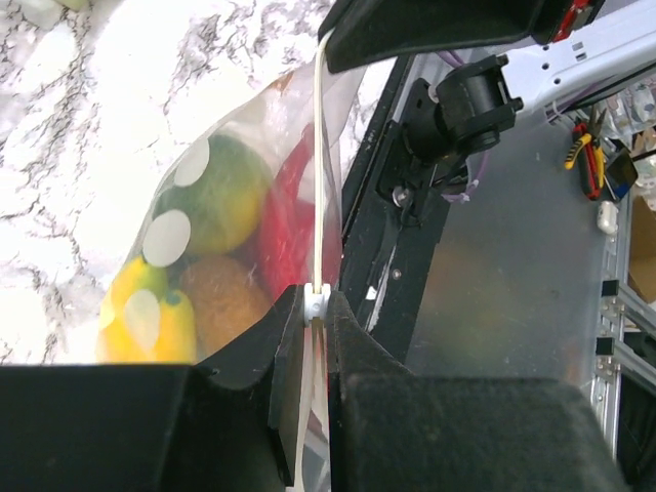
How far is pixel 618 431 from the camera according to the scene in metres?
0.68

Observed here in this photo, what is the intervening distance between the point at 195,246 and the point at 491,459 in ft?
0.56

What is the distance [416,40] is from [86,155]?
0.974 feet

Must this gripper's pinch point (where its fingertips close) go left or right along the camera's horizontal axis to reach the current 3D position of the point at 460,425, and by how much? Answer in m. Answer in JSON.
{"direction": "right", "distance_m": 0.016}

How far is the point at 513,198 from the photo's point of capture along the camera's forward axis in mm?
625

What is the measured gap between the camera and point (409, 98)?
543 mm

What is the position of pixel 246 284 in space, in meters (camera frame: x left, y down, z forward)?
(0.037, 0.015, 0.175)

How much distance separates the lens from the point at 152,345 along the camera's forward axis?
177 millimetres

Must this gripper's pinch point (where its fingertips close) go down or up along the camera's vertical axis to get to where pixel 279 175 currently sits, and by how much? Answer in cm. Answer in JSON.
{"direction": "up", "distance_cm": 5.2}

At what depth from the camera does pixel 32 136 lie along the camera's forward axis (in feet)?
1.04

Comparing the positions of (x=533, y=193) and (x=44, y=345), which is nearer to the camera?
(x=44, y=345)

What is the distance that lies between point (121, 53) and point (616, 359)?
2.670 ft

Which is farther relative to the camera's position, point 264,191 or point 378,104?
point 378,104

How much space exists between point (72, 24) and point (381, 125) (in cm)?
33.7

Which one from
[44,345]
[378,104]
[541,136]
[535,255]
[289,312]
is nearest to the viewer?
[289,312]

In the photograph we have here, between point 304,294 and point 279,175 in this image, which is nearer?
point 304,294

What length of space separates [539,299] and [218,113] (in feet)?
1.74

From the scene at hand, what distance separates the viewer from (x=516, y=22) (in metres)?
0.15

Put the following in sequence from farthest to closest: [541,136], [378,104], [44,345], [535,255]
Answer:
[541,136] → [535,255] → [378,104] → [44,345]

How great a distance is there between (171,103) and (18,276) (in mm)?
197

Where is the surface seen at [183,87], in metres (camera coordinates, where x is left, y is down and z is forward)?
(0.143, -0.159, 0.388)

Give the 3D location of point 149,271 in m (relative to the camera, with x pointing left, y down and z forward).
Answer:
(0.084, 0.009, 0.184)

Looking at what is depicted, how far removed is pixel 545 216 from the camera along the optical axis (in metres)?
0.66

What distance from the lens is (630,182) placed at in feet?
2.75

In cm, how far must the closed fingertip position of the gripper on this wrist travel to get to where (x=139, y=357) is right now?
8.7

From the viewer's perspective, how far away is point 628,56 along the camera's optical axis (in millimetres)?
358

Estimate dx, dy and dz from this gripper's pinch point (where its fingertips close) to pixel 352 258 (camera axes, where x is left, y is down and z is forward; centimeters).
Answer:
(-3.0, -1.0, 30.3)
